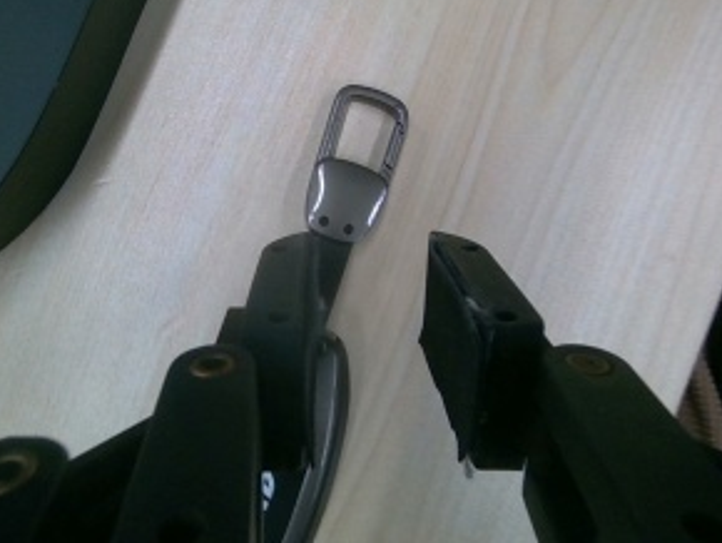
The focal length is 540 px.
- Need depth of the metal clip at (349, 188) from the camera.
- Roughly 14.4 centimetres.
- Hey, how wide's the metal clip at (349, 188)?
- Roughly 2.1 centimetres.
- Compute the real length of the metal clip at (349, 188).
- Roughly 4.3 centimetres.
